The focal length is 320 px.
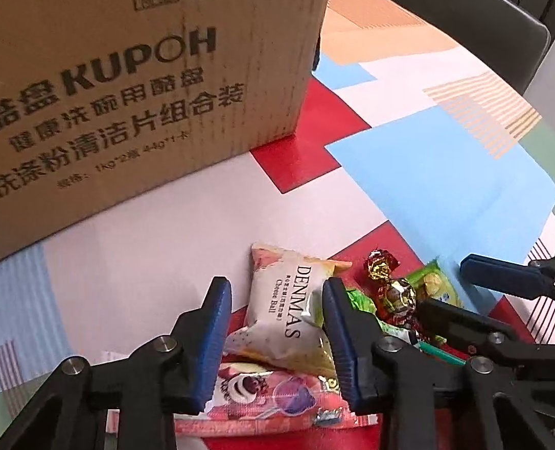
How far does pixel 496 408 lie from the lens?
0.178ft

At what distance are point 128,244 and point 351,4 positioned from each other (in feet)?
1.455

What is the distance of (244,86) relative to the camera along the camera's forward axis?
0.144m

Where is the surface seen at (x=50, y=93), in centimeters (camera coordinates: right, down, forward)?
(-8.5, -4.8, 8.7)

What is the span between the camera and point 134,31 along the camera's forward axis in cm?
8.9

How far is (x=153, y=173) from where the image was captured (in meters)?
0.160

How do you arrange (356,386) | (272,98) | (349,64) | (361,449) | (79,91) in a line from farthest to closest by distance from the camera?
(349,64) → (272,98) → (361,449) → (79,91) → (356,386)

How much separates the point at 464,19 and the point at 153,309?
64.9cm

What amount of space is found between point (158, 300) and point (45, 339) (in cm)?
6.9

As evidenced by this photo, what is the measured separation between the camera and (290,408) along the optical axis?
0.380ft

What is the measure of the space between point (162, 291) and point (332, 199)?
110 mm

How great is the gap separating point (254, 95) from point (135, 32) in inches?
2.95

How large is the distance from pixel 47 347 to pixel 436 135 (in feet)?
1.012

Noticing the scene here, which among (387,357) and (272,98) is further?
(272,98)

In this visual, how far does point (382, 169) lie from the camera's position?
0.203 metres

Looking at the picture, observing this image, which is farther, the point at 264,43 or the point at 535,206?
the point at 535,206

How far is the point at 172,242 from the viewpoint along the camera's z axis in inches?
6.30

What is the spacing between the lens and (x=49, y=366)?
0.116 metres

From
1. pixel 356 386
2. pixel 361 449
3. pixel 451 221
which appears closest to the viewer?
pixel 356 386

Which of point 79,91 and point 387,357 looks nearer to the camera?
point 387,357

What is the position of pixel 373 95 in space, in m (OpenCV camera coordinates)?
(0.084, -0.113, 0.249)

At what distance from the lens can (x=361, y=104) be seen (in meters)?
0.239

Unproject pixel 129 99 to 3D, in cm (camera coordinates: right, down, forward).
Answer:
(-6.2, -5.1, 11.3)
